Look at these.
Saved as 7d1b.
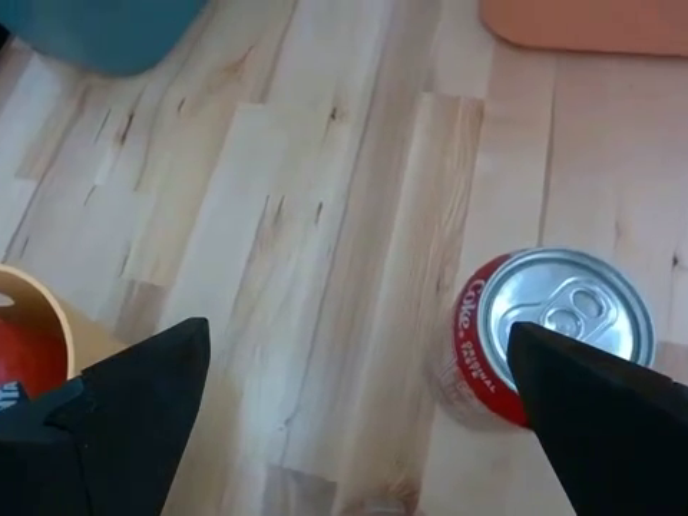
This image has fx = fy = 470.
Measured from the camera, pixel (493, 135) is 12.7 inches away.
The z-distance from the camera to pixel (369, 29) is 14.3 inches.
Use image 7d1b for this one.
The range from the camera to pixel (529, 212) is 11.8 inches.
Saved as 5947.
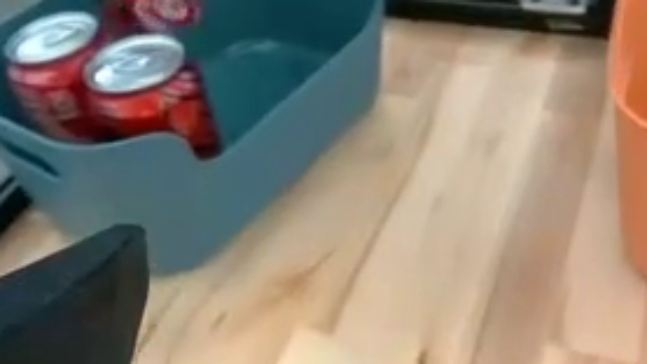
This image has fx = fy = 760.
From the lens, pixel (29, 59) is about 17.5 inches away.
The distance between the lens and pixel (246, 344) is 17.0 inches.
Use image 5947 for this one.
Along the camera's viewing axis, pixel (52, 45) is 17.8 inches out.
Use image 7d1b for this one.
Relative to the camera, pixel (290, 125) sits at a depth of 13.3 inches.
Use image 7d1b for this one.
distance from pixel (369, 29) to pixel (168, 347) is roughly 13.5 inches
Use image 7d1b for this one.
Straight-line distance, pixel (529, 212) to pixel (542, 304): 6.2 inches.
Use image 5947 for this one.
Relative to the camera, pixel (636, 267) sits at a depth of 16.7 inches.
